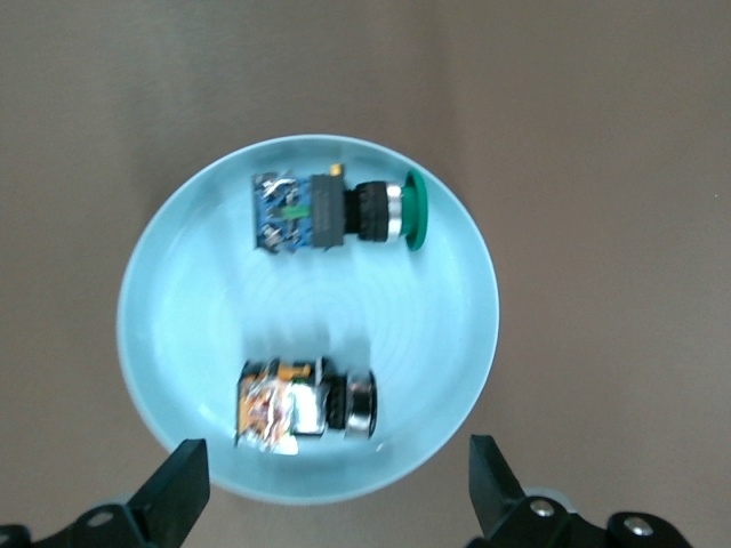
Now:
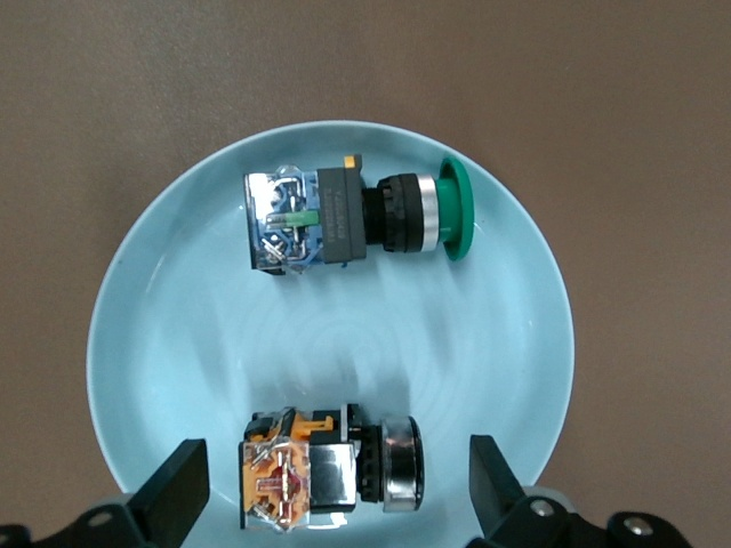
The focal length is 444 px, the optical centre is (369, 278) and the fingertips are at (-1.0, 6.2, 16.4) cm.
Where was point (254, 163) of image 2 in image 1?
[258, 163]
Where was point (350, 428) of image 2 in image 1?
[322, 375]
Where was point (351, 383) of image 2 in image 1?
[324, 341]
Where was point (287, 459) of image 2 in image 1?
[273, 395]
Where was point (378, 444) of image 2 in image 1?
[344, 388]
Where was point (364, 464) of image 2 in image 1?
[332, 401]
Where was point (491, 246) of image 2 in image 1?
[442, 240]
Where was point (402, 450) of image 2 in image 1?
[361, 393]
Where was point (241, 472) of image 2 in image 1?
[237, 404]
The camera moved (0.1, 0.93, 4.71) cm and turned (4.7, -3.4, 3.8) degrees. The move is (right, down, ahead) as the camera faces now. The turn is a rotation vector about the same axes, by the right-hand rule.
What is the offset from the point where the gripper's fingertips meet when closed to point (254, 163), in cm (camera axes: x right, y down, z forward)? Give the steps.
In image 1: (258, 163)
Lens distortion: small
Corrected for the turn = (258, 163) rotated by (-4.7, 3.4, -3.8) degrees = (281, 209)
Disparity in y = 209 − 163 = 46 px
Pixels from centre = 209 − 278 = -69 px
Depth = (focal length × move down − pixels from centre × move ahead) / disparity = (444 × 0.93 − (-69) × 4.71) / 46 = (412.92 − (-324.99)) / 46 = 737.91 / 46 = 16.0 cm
Right of the camera = (x − centre x) × depth / focal length = (254 − 369) × 16.0 / 444 = -4.1 cm
Down from the camera = (y − centre y) × depth / focal length = (163 − 278) × 16.0 / 444 = -4.1 cm
Offset = (right, down, depth) − fingertips = (-4.1, -4.1, 16.0) − (-1.0, 6.2, 16.4) = (-3.1, -10.3, -0.4) cm
Is that point where the fingertips would close? no
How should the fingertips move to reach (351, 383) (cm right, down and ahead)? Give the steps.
In image 1: (324, 341)
Lens distortion: small
Corrected for the turn = (324, 341) rotated by (-4.7, 3.4, -3.8) degrees = (356, 380)
Disparity in x = 356 − 351 = 5 px, too small to triangulate
Estimated depth ≈ 18.6 cm
Right of the camera = (x − centre x) × depth / focal length = (351 − 369) × 18.6 / 444 = -0.8 cm
Down from the camera = (y − centre y) × depth / focal length = (383 − 278) × 18.6 / 444 = 4.4 cm
Offset = (right, down, depth) − fingertips = (-0.8, 4.4, 18.6) − (-1.0, 6.2, 16.4) = (0.2, -1.8, 2.2) cm
Is that point where the fingertips would close? no
